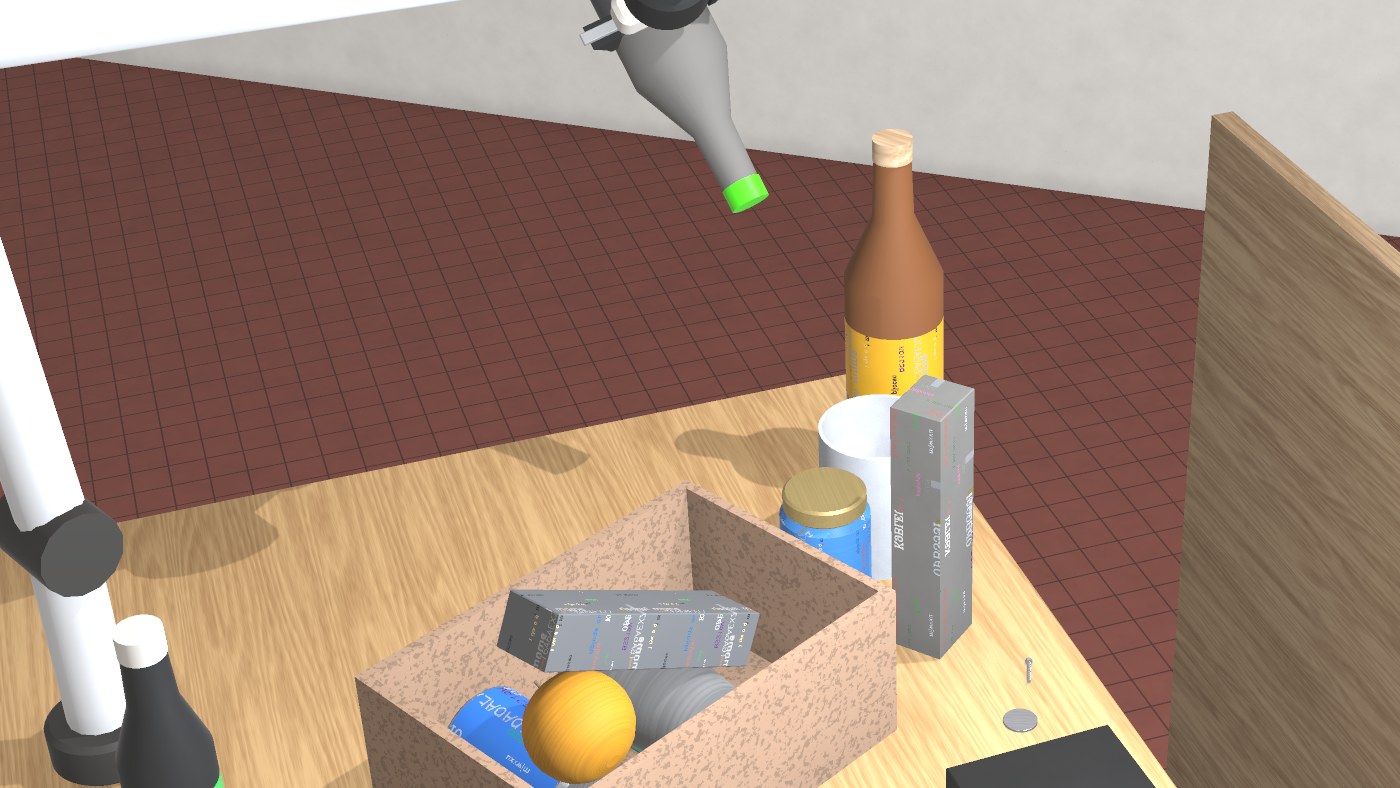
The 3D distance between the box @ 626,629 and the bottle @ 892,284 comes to 41 cm.
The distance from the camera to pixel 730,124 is 176 cm.
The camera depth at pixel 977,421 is 337 cm.
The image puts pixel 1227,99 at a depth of 376 cm.
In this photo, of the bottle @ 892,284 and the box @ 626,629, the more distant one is the bottle.
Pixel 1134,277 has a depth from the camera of 370 cm.
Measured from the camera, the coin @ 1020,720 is 164 cm away.
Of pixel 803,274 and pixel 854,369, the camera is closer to pixel 854,369.
